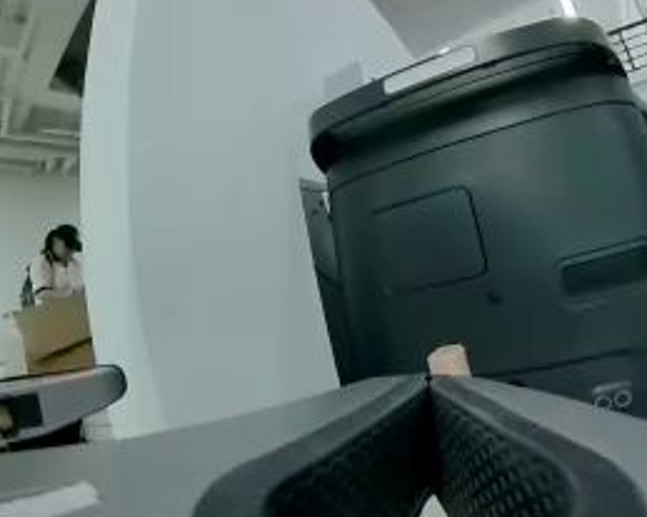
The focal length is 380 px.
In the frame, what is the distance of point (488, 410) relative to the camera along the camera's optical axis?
0.279 ft

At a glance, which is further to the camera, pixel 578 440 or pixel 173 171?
pixel 173 171

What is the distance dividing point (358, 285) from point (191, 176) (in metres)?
0.286

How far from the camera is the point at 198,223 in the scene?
43.2cm

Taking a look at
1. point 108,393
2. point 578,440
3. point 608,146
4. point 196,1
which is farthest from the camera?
point 196,1

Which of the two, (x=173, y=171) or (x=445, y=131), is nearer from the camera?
(x=173, y=171)

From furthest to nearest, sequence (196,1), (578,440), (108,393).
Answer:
(196,1) → (108,393) → (578,440)

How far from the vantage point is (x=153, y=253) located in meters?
0.390

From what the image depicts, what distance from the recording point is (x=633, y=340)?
1.166 ft

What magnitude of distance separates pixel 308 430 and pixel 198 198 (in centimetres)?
39.1

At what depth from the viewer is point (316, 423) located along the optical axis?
0.087 meters

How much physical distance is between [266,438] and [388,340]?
486 millimetres

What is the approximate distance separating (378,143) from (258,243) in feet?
0.743

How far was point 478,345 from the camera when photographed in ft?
1.515

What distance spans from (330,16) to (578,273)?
266.5 cm

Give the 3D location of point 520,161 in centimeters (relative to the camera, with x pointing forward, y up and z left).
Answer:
(42.1, 12.0, -24.7)

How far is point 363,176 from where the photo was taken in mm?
565

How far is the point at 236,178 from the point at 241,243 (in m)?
0.081

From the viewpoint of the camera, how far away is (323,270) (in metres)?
0.983

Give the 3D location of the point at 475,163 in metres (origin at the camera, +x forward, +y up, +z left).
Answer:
(0.455, 0.122, -0.197)

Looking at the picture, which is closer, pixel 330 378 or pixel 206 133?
pixel 206 133

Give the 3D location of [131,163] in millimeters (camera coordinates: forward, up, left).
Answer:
(382, 90, 202)

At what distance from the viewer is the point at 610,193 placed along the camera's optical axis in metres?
0.366
